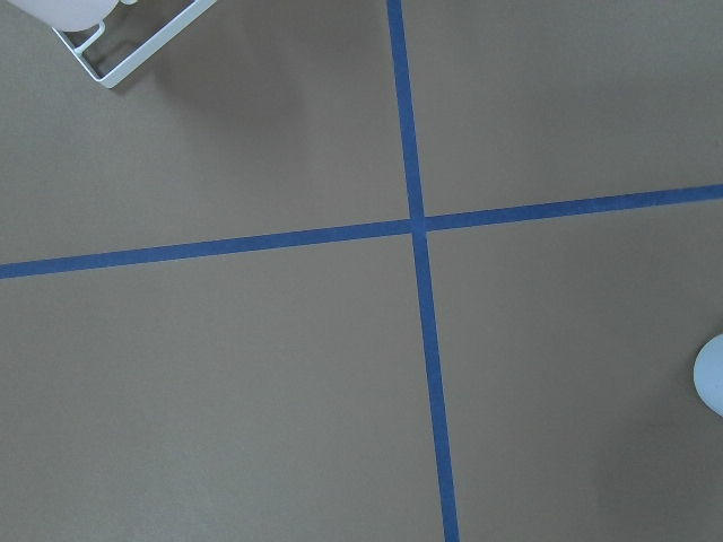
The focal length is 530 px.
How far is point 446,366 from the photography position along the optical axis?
0.36 meters

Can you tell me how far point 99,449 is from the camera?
375 mm

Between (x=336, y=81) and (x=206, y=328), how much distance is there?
194 mm

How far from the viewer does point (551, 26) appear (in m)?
0.35

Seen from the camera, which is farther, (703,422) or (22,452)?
(22,452)

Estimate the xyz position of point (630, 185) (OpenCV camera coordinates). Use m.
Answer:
(0.181, -0.060, 0.354)

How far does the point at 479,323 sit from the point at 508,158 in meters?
0.11

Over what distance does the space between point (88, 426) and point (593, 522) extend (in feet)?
1.18

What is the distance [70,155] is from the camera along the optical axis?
37.2 centimetres

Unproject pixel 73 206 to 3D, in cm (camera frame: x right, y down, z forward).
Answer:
(-20.4, -4.8, 37.2)

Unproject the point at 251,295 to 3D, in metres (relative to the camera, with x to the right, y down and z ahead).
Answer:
(-0.078, 0.015, 0.368)

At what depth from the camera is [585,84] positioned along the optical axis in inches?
13.93

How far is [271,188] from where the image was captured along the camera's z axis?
366 millimetres

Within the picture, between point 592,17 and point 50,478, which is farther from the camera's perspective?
point 50,478

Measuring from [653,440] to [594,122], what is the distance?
0.722 ft

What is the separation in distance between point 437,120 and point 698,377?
0.25 m

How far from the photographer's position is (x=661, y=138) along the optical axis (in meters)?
0.35

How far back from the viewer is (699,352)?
0.35 m

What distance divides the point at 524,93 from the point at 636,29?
85 millimetres

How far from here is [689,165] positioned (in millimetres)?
352
